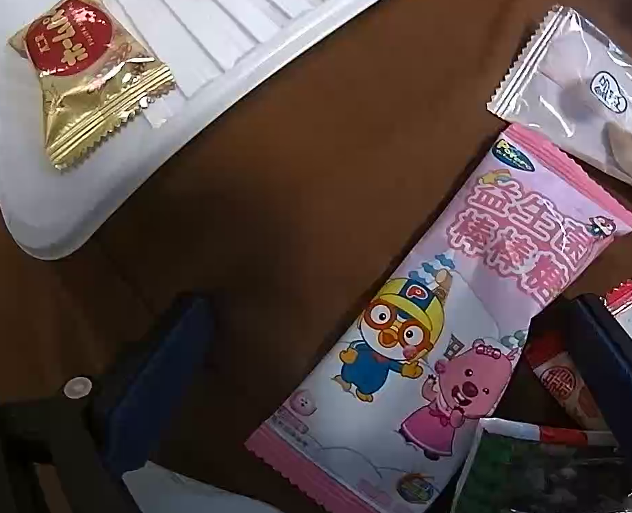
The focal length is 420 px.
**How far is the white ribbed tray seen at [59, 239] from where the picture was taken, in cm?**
Approximately 9.8 centimetres.

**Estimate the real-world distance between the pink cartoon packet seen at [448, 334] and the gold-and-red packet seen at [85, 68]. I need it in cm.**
Approximately 13.8 centimetres.

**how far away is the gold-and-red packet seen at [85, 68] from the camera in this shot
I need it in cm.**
Around 11.7 centimetres.

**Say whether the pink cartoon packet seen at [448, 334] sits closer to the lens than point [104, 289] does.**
Yes

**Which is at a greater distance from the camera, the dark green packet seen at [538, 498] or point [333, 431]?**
Point [333, 431].

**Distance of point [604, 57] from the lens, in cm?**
Roughly 10.1 centimetres from the viewpoint.

